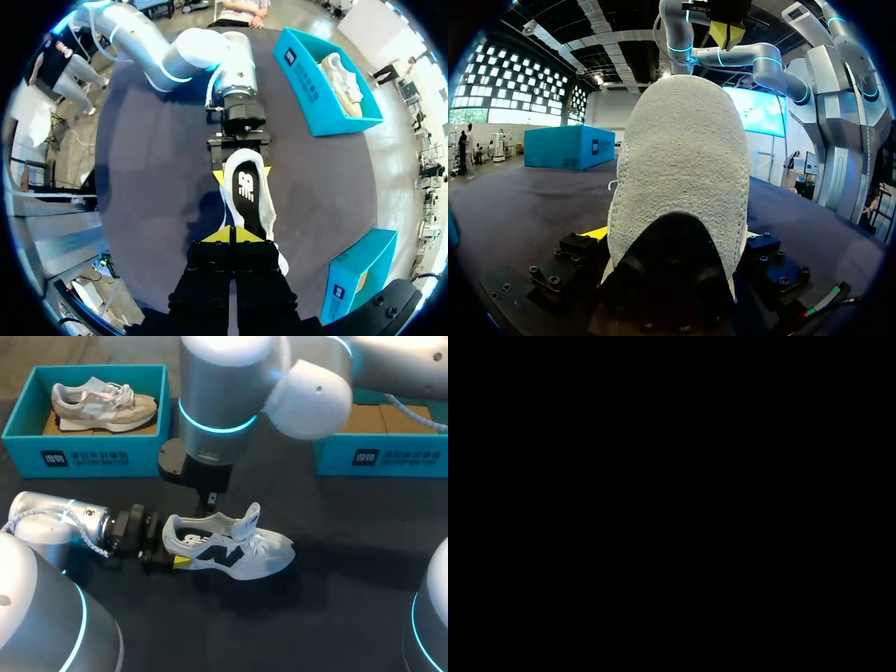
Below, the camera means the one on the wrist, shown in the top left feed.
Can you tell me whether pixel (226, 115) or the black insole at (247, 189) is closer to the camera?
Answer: pixel (226, 115)
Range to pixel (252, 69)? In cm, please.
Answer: approx. 26.7 centimeters
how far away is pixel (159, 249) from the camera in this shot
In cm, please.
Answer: approx. 29.0 centimeters
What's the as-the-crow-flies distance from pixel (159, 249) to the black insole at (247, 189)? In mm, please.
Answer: approx. 257 millimeters
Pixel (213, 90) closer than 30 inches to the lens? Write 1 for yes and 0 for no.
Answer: 1
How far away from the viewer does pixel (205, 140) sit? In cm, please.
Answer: approx. 33.8 centimeters
